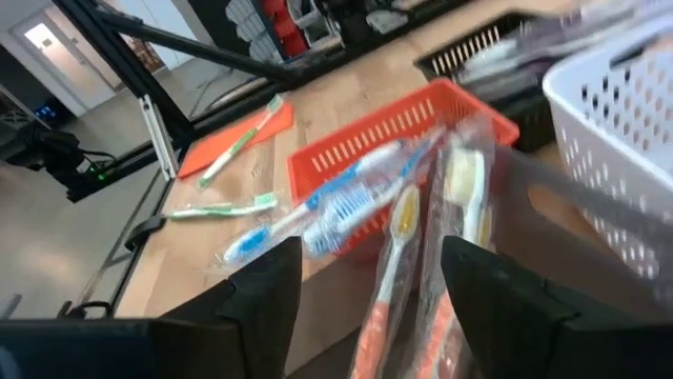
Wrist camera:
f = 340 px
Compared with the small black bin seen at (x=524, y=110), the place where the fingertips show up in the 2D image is lower.
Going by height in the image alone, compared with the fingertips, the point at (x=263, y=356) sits lower.
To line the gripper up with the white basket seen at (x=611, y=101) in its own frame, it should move 14.6 cm to the right and 3.6 cm up.
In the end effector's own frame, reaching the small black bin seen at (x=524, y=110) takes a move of 11.4 cm to the right, 2.7 cm up and 13.6 cm forward.
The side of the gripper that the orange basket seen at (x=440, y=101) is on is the right.
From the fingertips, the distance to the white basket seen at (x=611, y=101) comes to 18.2 cm.
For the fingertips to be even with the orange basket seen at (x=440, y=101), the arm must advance 20.3 cm.
